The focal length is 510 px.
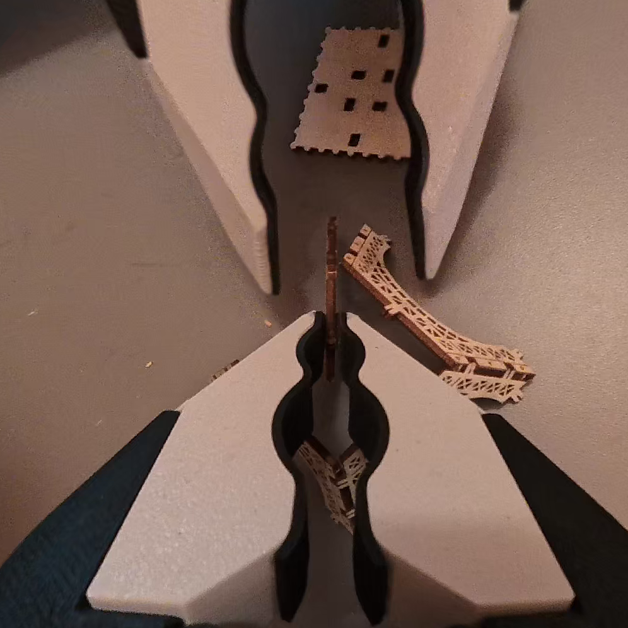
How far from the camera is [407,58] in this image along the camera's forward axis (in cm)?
12.2

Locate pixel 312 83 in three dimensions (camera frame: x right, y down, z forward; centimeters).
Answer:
(0.0, -8.0, 19.0)

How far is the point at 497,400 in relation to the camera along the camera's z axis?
0.449 ft

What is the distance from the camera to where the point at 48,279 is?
0.217m

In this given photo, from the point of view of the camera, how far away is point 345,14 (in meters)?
0.194

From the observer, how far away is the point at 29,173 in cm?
23.5

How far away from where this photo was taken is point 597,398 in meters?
0.133

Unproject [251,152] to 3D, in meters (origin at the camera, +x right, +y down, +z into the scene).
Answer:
(-0.015, -0.038, 0.128)

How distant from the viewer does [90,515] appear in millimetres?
73

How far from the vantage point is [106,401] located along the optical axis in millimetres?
192

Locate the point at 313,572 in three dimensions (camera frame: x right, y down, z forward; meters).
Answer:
(0.000, 0.080, 0.149)

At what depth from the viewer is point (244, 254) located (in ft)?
0.477
